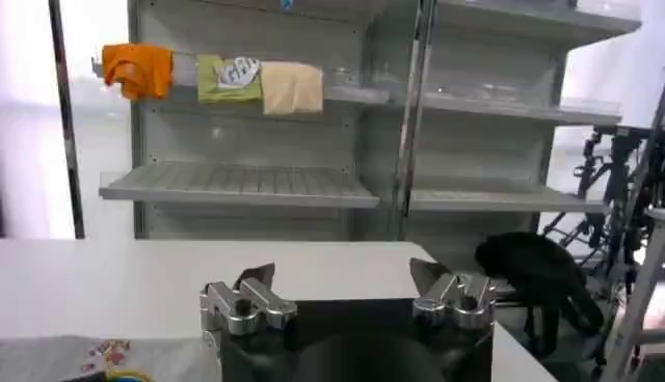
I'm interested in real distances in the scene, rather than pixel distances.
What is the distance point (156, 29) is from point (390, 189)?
3.570 ft

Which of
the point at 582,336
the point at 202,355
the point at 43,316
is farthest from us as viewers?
the point at 582,336

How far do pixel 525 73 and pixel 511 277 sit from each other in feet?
3.189

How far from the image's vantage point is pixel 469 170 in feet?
5.473

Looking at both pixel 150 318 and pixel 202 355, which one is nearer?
pixel 202 355

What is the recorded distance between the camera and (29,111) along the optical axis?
1494 mm

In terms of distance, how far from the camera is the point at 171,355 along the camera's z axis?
34.1 centimetres

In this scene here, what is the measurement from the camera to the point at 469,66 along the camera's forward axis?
5.126ft

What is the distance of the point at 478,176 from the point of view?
1687 mm

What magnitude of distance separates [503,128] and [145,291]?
1.659 m

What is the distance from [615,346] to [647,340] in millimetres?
100

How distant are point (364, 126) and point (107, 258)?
114.4cm

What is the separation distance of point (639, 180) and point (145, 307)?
6.050ft

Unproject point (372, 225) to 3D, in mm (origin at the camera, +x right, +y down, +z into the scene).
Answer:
(142, 112, 1362)

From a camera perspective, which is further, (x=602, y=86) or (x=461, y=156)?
(x=602, y=86)

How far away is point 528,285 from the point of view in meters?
1.277

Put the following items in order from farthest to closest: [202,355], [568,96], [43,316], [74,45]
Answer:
[568,96] > [74,45] > [43,316] > [202,355]

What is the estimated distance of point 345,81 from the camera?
1472 millimetres

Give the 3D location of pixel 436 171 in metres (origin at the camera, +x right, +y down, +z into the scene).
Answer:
(0.477, -0.122, 1.633)

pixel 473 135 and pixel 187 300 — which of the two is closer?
pixel 187 300

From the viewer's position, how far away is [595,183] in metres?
1.700

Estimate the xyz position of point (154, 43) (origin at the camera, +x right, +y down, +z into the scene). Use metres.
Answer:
(-0.711, -0.602, 1.330)

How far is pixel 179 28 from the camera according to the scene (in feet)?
4.371
